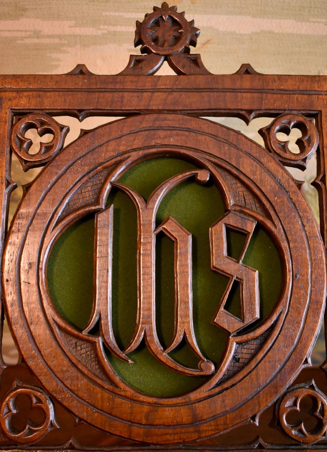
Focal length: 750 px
- Report the depth value at the carved rosette finial at (166, 43). Answer in cm. Roughly is fine. Leave out the unit.
= 69
- The surface at (62, 193) is how far from the camera, in cm? Roughly is fine. Leave out the unit.
= 66
- For this image, determine the depth of the surface at (244, 321). Answer in cm. Roughly is fine. Leave out the unit.
= 64
- How far does the surface at (120, 335) lie from the point of view of this shot, in cm? Roughly is fine. Leave out the unit.
= 65
- Depth to the surface at (222, 248), please. Answer in cm. Roughly is fine. Leave out the unit.
= 65
- Give an estimate of the distance between the surface at (244, 321) and the carved rosette finial at (166, 43). Answer in cm. Roughly is fine. Leave out the unit.
= 26
- Could you tell me how far apart the surface at (222, 248) and the surface at (62, 193) really are, in cm? Roughly is fine. Leave out the unit.
= 15
